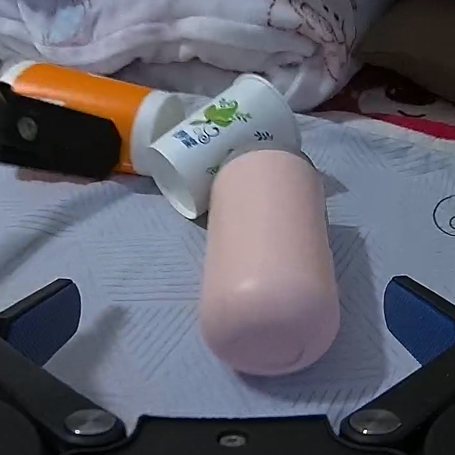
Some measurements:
(1) I'd like to know the width of the smooth pink cup at pixel 270,316. Give it in inches.
Solution: 2.3
(2) What depth does the camera see the small white paper cup at pixel 249,114 at, in inches?
Solution: 11.6
(3) Work out how far the smooth pink cup at pixel 270,316 is from the small white paper cup at pixel 249,114. Give it in inches.
Solution: 5.6
